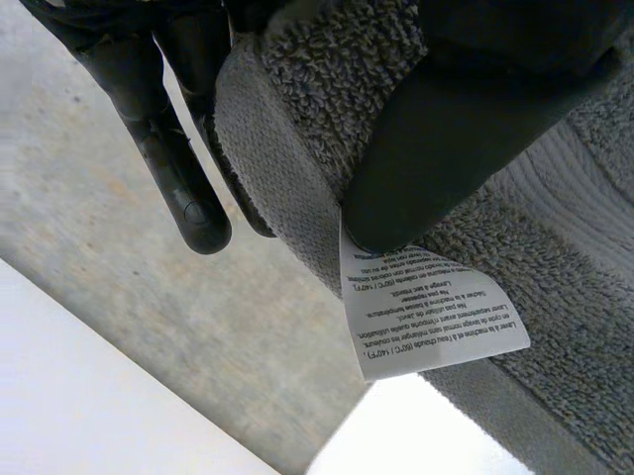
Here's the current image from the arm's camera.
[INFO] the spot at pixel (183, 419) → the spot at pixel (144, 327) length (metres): 0.17
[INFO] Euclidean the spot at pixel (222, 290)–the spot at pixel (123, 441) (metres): 0.28
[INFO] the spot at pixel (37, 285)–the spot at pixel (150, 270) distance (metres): 0.19
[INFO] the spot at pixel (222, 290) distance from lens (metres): 0.71
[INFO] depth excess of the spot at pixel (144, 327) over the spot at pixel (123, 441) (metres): 0.11
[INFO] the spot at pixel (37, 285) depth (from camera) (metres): 0.67
